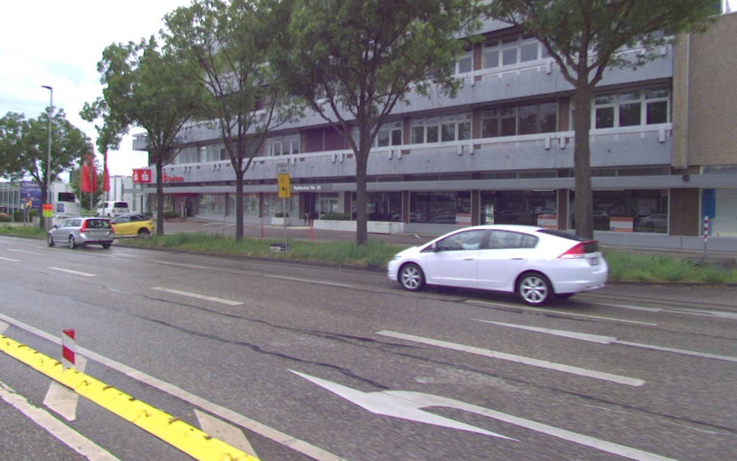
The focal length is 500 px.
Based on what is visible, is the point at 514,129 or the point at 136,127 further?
the point at 514,129

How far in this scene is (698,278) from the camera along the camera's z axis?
11.8 meters

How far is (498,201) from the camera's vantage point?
45.1 meters

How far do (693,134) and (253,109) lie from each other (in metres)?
20.6

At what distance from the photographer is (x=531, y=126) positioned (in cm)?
3444

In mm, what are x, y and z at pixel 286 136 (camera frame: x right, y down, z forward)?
(-6866, -7623, 40977)

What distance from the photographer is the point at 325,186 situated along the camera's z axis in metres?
41.9

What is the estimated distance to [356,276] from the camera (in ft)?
46.7

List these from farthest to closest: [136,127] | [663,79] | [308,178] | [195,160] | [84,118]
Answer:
[195,160], [308,178], [136,127], [663,79], [84,118]

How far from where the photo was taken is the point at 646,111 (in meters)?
31.4

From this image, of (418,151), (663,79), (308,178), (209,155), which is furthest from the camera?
(209,155)

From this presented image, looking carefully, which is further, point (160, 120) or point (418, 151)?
point (418, 151)

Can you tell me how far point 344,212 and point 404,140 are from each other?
8097 mm

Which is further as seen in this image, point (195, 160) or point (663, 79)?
point (195, 160)

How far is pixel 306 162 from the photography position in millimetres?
39695

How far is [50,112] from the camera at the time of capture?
36890mm

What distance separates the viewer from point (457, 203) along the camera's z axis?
42.4 metres

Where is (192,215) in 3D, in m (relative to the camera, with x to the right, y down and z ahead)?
(-19.36, -1.55, 53.32)

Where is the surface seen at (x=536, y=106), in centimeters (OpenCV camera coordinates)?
(928, -673, 2867)

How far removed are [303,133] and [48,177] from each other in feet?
69.6

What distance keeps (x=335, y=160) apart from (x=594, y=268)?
28.6 meters

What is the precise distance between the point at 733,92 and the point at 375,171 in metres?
18.8

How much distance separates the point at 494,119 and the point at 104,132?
72.3 feet
